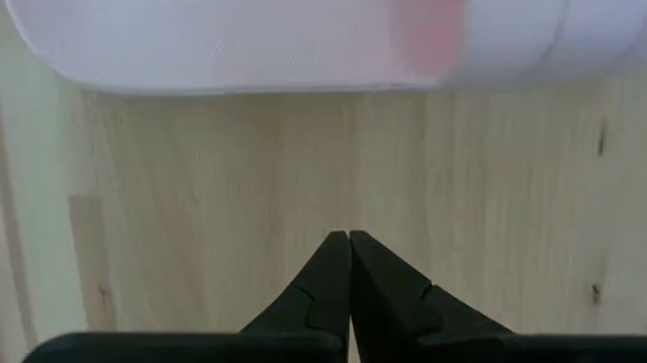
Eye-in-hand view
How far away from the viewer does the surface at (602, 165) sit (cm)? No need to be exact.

20 cm

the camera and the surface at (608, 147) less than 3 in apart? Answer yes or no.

no

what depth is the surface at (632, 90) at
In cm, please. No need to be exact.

19 cm

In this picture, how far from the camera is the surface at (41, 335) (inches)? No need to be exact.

10 in

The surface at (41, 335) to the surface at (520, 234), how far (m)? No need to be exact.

0.28 m

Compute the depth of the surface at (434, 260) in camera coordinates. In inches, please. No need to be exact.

8 in

